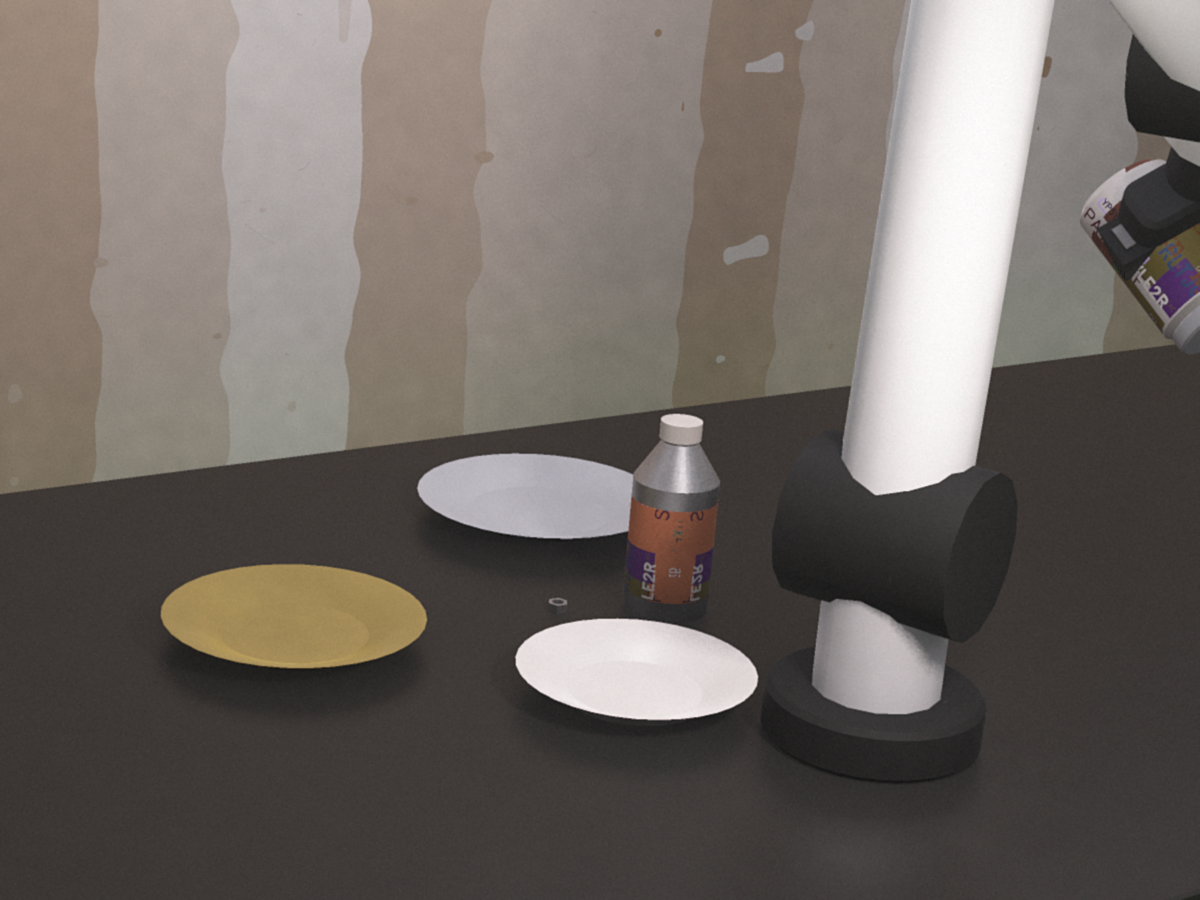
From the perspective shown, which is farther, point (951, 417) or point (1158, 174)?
point (1158, 174)

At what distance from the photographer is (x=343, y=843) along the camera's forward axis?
4.170 feet

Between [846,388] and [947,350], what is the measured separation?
0.87 meters

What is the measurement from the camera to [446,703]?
145.7cm

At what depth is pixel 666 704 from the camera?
147.2 cm

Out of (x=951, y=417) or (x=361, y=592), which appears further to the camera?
(x=361, y=592)

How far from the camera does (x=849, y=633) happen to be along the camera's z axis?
140.3cm

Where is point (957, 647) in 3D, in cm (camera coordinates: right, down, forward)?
(25.6, 14.2, 161.2)

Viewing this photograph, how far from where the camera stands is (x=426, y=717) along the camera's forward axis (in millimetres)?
1435

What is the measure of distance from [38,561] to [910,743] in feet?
2.15

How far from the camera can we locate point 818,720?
139.7cm

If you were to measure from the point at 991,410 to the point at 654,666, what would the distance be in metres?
0.76

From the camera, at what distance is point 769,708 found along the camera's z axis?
1435 mm

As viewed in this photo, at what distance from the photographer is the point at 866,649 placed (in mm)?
1400

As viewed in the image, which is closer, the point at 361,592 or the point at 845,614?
the point at 845,614

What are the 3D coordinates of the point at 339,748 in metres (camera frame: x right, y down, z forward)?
(-0.160, 0.184, 1.384)

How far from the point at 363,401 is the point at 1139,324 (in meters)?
1.02
